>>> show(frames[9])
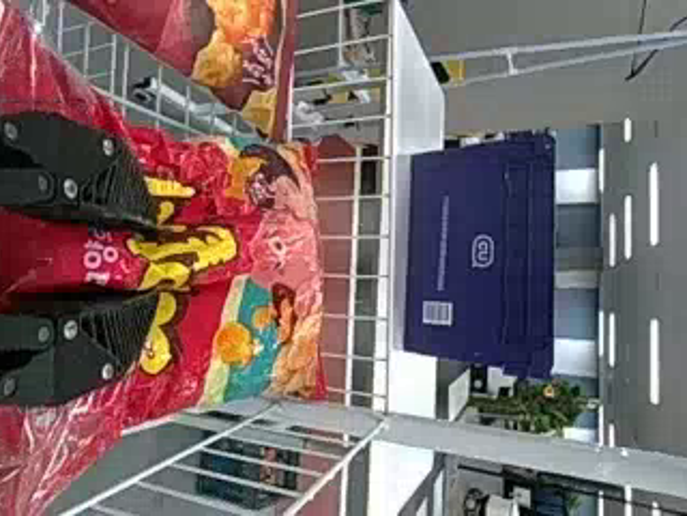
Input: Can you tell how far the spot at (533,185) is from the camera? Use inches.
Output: 41.7 inches.
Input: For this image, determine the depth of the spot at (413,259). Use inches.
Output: 45.9 inches.
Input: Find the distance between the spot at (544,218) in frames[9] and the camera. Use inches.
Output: 41.0 inches.
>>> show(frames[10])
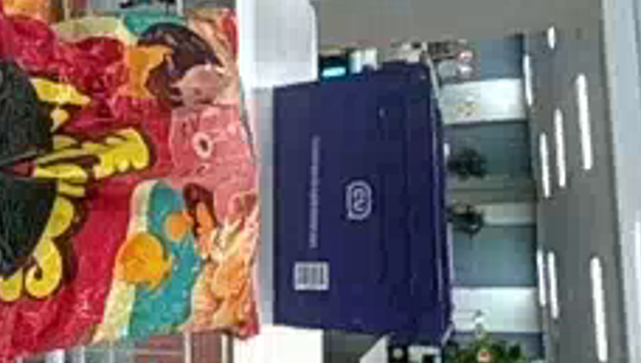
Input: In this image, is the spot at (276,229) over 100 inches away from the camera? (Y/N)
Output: N.
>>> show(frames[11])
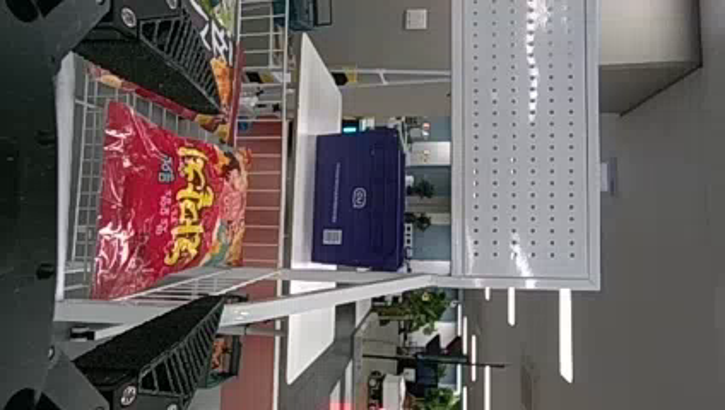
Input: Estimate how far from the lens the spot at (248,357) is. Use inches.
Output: 98.8 inches.
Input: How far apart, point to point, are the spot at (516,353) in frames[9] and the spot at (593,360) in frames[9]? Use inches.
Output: 313.7 inches.
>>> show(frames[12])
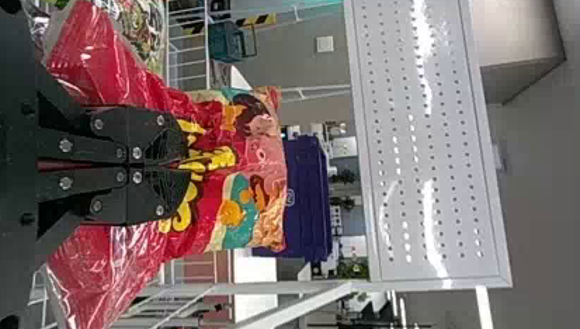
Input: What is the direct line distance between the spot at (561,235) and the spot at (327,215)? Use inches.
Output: 74.8 inches.
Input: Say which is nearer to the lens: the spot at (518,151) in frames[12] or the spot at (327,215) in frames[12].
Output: The spot at (327,215) in frames[12].
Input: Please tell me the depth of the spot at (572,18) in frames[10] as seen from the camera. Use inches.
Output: 86.4 inches.
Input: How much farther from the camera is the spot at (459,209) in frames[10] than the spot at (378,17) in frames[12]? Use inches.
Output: 331.2 inches.
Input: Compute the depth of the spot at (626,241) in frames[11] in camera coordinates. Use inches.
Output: 105.2 inches.
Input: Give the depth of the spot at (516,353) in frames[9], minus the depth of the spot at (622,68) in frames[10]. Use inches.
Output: 27.0 inches.
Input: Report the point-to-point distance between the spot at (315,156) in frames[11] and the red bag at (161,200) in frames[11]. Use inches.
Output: 43.4 inches.
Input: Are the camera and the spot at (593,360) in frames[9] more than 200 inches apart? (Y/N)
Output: Y.
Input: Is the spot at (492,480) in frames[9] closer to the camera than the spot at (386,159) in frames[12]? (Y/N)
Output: N.
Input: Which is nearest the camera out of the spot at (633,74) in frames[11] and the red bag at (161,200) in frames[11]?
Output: The red bag at (161,200) in frames[11].
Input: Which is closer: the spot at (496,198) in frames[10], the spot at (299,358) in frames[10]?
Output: The spot at (299,358) in frames[10].
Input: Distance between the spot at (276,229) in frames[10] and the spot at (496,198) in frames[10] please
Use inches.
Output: 312.2 inches.
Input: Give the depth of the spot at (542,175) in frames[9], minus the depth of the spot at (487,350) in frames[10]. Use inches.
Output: -294.2 inches.
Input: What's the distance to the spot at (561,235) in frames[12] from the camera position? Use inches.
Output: 83.7 inches.
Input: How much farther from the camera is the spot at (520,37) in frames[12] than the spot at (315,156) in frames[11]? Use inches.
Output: 22.7 inches.
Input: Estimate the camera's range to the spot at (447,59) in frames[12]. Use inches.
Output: 19.0 inches.
